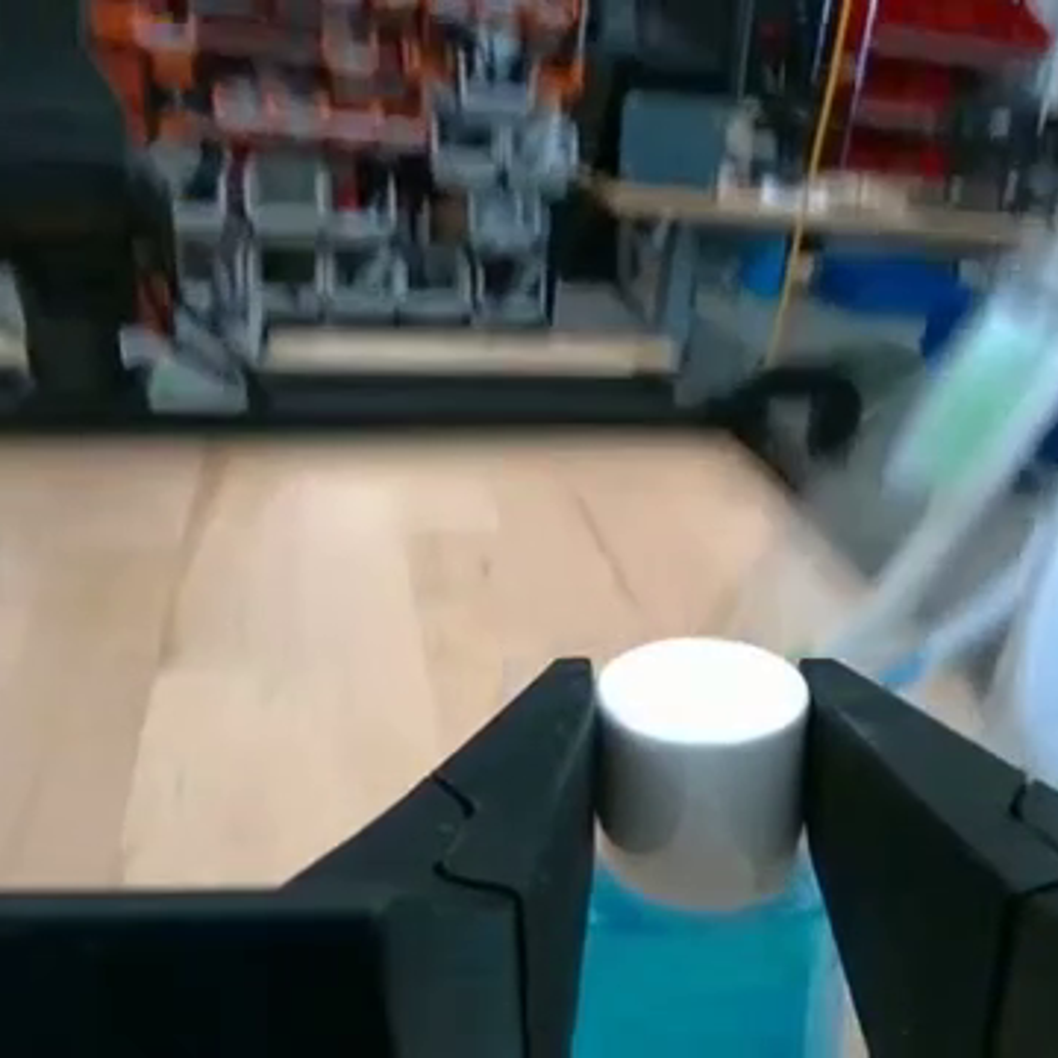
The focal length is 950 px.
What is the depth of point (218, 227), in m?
1.958
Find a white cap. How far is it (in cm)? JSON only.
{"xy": [703, 700], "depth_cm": 9.6}
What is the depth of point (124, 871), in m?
0.252
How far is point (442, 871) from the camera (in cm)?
6.0
